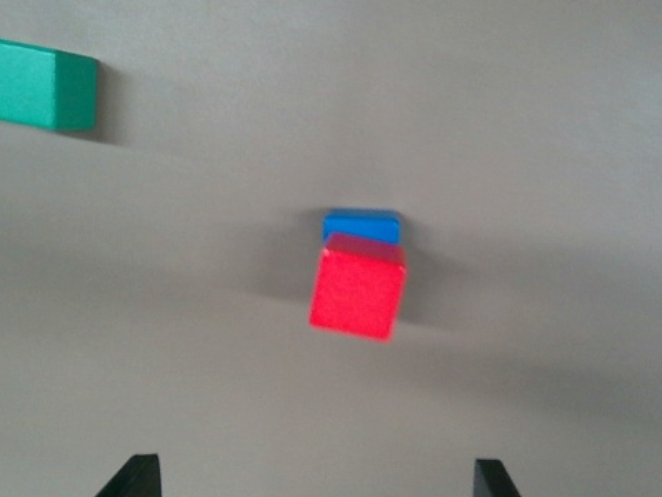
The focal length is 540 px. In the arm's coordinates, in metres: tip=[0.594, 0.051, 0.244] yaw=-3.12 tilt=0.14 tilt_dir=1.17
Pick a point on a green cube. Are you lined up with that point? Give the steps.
Green cube: at (37, 87)
Going straight down, the gripper lands at: (351, 318)
Error right in the image ≈ -0.197 m
Error up in the image ≈ 0.135 m
Image right, in the arm's axes = (cos(yaw), sin(yaw)) = (cos(-3.12), sin(-3.12)) = (-1.000, -0.022)
Image up, in the arm's axes = (-sin(yaw), cos(yaw)) = (0.022, -1.000)
Move = error right × image right + error up × image up = -0.197 × (-1.000, -0.022) + 0.135 × (0.022, -1.000) = (0.200, -0.131) m
Target = tip + move = (0.594, 0.051) + (0.200, -0.131) = (0.794, -0.080) m
Distance to move = √(0.200² + (-0.131)²) = 0.239 m
Lined up (within 0.02 m)? 0.239 ≥ 0.02, so no
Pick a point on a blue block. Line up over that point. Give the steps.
Blue block: at (377, 225)
Going straight down, the gripper lands at: (351, 318)
Error right in the image ≈ 0.014 m
Error up in the image ≈ 0.046 m
Image right, in the arm's axes = (cos(yaw), sin(yaw)) = (cos(-3.12), sin(-3.12)) = (-1.000, -0.022)
Image up, in the arm's axes = (-sin(yaw), cos(yaw)) = (0.022, -1.000)
Move = error right × image right + error up × image up = 0.014 × (-1.000, -0.022) + 0.046 × (0.022, -1.000) = (-0.013, -0.046) m
Target = tip + move = (0.594, 0.051) + (-0.013, -0.046) = (0.581, 0.005) m
Distance to move = √((-0.013)² + (-0.046)²) = 0.048 m
Lined up already (within 0.02 m)? 0.048 ≥ 0.02, so no
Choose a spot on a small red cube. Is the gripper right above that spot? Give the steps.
Small red cube: at (362, 271)
Going straight down, the gripper lands at: (351, 318)
Error right in the image ≈ 0.006 m
Error up in the image ≈ 0.029 m
Image right, in the arm's axes = (cos(yaw), sin(yaw)) = (cos(-3.12), sin(-3.12)) = (-1.000, -0.022)
Image up, in the arm's axes = (-sin(yaw), cos(yaw)) = (0.022, -1.000)
Move = error right × image right + error up × image up = 0.006 × (-1.000, -0.022) + 0.029 × (0.022, -1.000) = (-0.005, -0.029) m
Target = tip + move = (0.594, 0.051) + (-0.005, -0.029) = (0.589, 0.022) m
Distance to move = √((-0.005)² + (-0.029)²) = 0.029 m
Lined up (within 0.02 m)? 0.029 ≥ 0.02, so no
